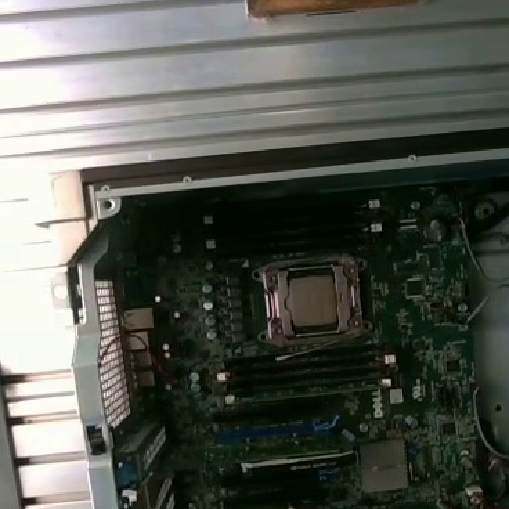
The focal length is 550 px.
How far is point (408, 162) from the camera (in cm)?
33.5
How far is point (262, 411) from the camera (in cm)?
49.6
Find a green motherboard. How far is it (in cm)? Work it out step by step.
Location: (303, 352)
Edge pixels: (136, 378), (472, 360)
Size in pixels = √((472 - 136)² + (378 - 360)²) = 336 px
Physical size ≈ 30.2 cm
Depth = focal length × physical size / size in pixels = 550 × 30.2 / 336 = 49.4 cm
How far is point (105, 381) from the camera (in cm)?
36.0
